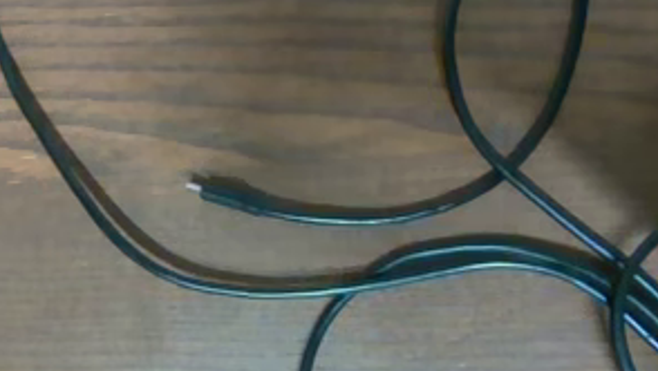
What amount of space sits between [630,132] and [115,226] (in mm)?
204

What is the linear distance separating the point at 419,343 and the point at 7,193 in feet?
0.586

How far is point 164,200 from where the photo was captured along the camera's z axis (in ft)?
0.954

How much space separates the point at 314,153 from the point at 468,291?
80 millimetres

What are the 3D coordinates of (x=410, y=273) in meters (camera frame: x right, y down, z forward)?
(0.031, 0.034, 0.283)

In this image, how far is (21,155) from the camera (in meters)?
0.295

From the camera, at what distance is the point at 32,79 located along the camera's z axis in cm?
30.1

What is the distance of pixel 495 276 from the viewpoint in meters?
0.283

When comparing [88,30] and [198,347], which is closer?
[198,347]

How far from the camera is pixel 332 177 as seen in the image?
0.954 feet

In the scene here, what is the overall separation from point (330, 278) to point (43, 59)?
15.2 cm

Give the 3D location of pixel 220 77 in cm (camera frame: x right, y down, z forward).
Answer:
(-4.5, -4.4, 29.9)

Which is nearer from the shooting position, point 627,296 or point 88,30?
point 627,296

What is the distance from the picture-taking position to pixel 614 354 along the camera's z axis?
0.277m

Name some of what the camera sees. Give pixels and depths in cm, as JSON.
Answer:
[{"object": "loose plug", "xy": [213, 191], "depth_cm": 28.9}]

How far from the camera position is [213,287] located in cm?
28.4

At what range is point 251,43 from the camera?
11.84 inches
